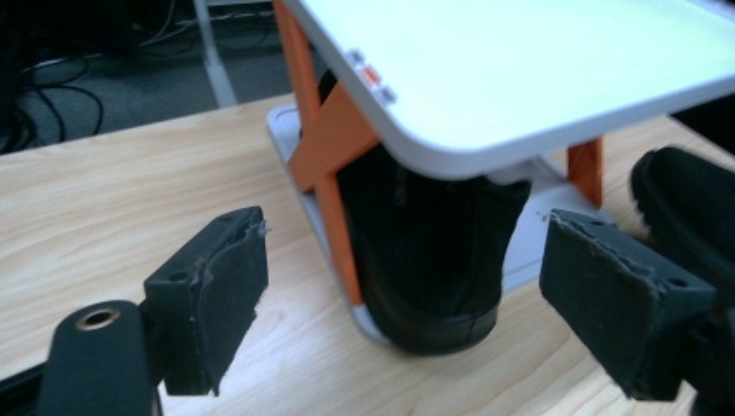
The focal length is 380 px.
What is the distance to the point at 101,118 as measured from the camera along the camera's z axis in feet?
3.393

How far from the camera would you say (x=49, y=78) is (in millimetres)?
1085

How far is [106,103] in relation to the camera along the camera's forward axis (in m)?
1.071

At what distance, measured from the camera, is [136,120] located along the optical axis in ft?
3.451

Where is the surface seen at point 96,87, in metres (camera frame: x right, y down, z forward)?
(-0.801, -0.356, 1.100)

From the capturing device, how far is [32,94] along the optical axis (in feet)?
3.427

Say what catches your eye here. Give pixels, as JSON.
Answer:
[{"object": "orange struts", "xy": [333, 165]}]

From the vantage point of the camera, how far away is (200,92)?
1.159 m

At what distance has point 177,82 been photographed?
46.09 inches

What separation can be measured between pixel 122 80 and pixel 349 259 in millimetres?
1191

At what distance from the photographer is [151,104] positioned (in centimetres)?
109.3

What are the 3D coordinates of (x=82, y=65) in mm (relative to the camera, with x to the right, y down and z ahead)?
(-879, -442, 1149)
